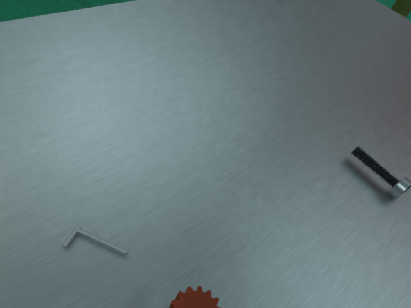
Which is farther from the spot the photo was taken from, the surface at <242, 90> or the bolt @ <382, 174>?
surface at <242, 90>

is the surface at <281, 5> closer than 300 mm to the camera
no

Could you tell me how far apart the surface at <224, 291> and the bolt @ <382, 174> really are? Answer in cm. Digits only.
21

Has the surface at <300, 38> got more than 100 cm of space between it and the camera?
no

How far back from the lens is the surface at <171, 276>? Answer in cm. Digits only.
25

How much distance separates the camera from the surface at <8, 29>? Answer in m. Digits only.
0.39

